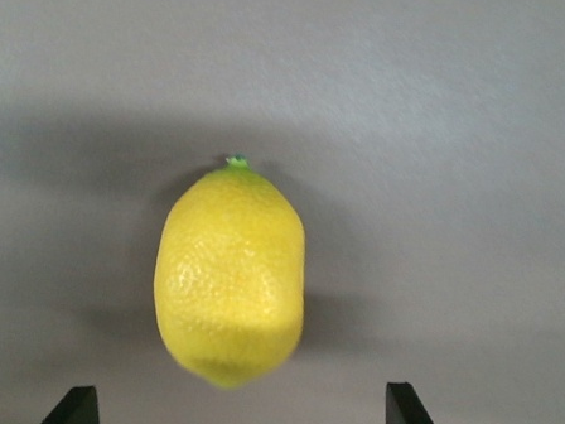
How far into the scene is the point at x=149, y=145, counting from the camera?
Depth: 0.221 meters.

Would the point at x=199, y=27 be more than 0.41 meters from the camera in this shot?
no

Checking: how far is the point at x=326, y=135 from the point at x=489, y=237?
approx 0.092 meters

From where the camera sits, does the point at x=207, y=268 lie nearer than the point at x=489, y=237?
yes

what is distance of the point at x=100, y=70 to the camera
Maybe 0.216 meters.

